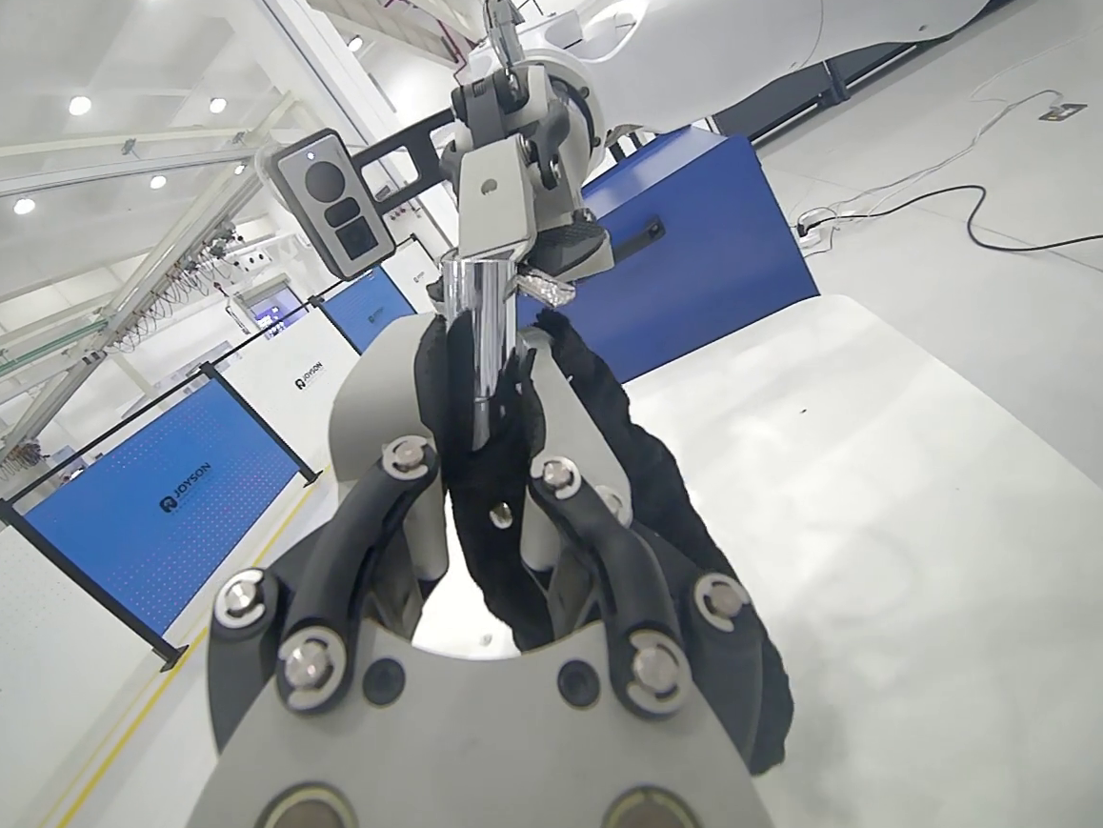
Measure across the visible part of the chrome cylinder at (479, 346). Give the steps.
Physical size ~ 4.9 cm
Opposite edges: (479, 259), (479, 448)
Apparent size = 448 - 259 = 189 px
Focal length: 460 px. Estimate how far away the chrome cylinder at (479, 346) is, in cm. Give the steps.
Distance = focal length * physical size / apparent size = 460 * 4.9 / 189 = 11.9 cm
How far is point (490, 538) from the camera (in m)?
0.108
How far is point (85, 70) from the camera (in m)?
3.587
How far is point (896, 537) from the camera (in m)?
0.282
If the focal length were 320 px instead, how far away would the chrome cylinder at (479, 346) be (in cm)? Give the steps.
Distance = focal length * physical size / apparent size = 320 * 4.9 / 189 = 8.3 cm
